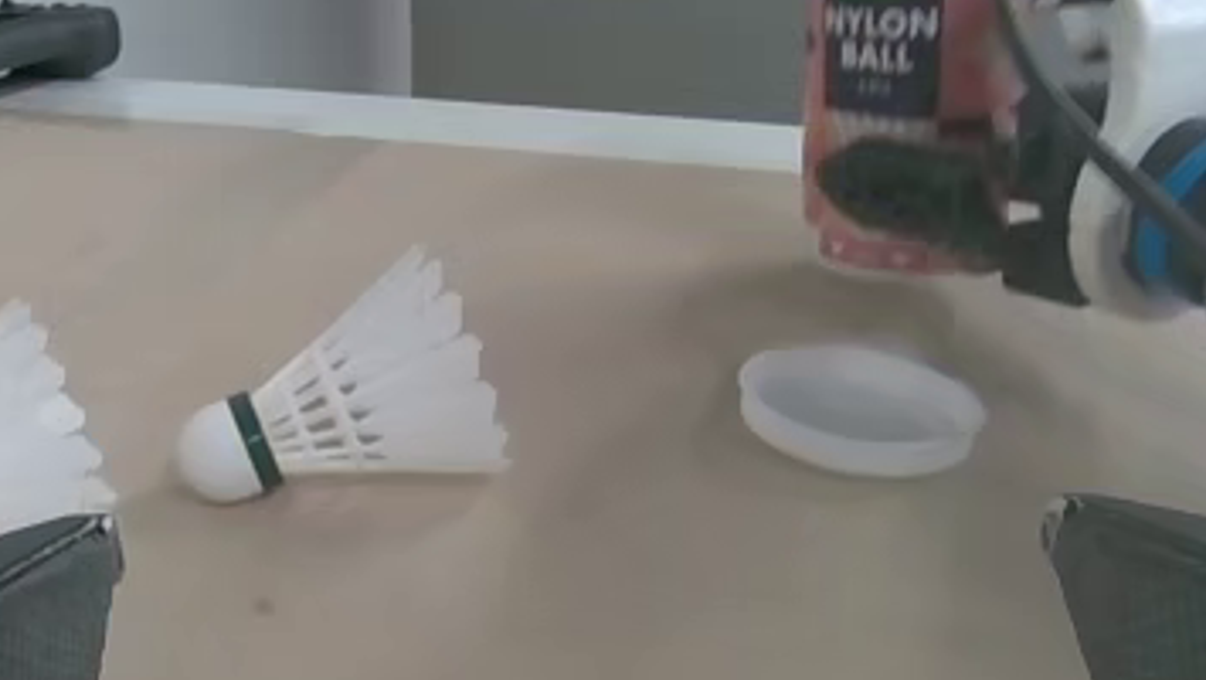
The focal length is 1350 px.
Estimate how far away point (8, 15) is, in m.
0.744
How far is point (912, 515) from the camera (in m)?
0.328
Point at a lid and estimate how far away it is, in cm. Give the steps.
Position in the image: (864, 413)
Edge pixels: (743, 400), (983, 422)
Size in pixels = sqrt((983 - 743)**2 + (422 - 400)**2) = 241 px
Real size ~ 6.6 cm
Depth = focal length * real size / size in pixels = 1350 * 6.6 / 241 = 37.0 cm
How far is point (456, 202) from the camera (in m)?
0.566
